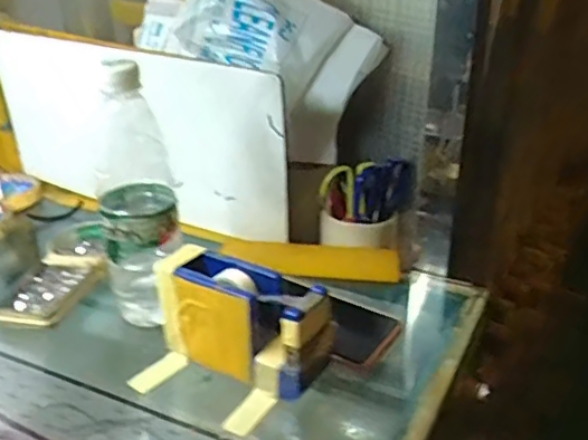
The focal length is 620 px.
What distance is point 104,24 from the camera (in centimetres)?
94.0

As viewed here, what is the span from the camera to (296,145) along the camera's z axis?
707 millimetres

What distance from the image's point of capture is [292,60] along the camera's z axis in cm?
64.2

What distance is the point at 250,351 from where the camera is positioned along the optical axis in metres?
0.466

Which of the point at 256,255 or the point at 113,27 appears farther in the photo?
the point at 113,27

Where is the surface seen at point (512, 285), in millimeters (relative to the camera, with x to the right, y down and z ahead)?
(437, 131, 1248)

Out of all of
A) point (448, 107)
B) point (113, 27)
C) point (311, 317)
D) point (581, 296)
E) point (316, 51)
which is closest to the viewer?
point (311, 317)

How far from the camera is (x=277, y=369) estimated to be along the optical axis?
1.503ft

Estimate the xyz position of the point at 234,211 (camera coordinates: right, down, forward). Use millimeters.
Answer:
(-67, -9, 701)

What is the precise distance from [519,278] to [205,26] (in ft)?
2.749

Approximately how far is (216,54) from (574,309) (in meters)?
0.928

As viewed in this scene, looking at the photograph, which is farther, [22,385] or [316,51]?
[316,51]

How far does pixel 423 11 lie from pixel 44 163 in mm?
552

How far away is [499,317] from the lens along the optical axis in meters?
1.061

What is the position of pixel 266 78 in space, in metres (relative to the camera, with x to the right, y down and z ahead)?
(-0.026, -0.133, 0.587)

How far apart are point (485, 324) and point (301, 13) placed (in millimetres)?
649

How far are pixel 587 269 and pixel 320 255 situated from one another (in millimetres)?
742

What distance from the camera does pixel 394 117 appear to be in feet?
2.207

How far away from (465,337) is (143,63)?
430 millimetres

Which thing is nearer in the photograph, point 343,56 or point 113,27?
point 343,56

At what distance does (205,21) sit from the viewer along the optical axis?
0.662 m

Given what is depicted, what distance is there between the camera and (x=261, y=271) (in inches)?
19.02

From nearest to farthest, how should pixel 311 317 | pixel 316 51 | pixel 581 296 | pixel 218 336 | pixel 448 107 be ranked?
pixel 311 317
pixel 218 336
pixel 448 107
pixel 316 51
pixel 581 296
